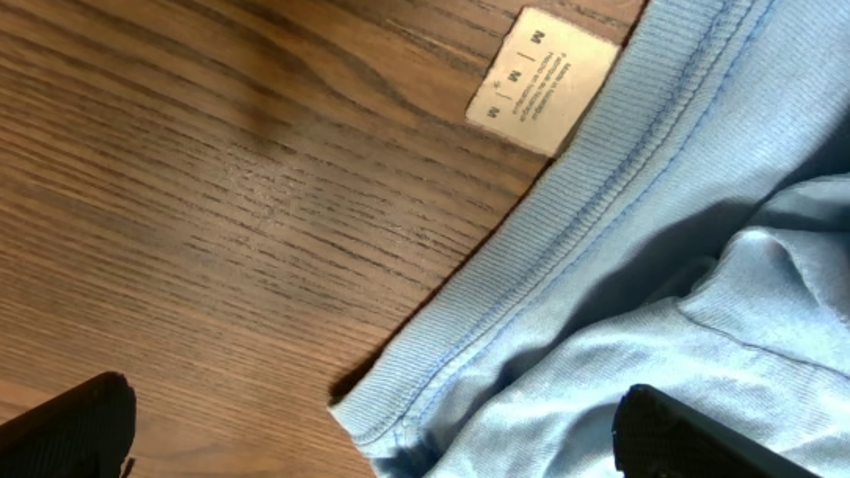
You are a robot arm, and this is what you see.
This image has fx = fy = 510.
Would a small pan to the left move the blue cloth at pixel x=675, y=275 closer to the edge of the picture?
yes
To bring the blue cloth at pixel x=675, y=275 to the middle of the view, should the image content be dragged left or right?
left
